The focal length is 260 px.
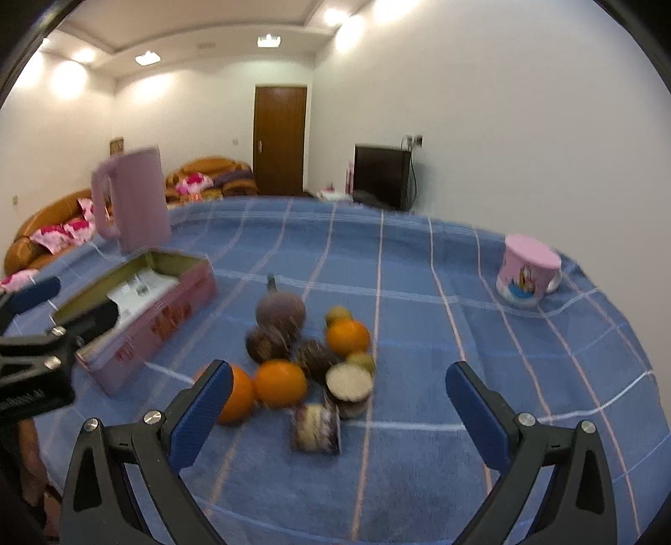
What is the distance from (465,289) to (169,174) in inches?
179.87

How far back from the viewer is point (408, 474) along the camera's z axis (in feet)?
0.436

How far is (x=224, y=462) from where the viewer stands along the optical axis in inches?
5.18

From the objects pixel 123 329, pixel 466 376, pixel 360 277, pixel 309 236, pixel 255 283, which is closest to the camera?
pixel 466 376

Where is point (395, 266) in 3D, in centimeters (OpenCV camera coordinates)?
(9.0, -3.5, 40.1)

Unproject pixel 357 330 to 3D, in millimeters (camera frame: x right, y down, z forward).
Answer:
(17, 36, 221)

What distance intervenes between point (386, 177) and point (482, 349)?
5.560 ft

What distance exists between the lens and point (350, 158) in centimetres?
254.2

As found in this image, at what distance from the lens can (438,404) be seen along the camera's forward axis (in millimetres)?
184

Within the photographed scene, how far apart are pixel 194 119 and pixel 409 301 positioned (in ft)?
14.875

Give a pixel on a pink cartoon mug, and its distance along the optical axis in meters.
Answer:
(526, 268), 0.293 meters

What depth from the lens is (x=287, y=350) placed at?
8.03 inches

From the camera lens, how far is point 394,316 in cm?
28.8

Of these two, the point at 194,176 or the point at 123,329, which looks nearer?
the point at 123,329

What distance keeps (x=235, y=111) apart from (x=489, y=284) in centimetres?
449.1

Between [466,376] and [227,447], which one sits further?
[227,447]

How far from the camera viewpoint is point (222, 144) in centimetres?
342.3

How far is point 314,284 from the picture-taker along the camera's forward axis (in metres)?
0.340

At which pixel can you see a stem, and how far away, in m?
(272,284), 0.253 m
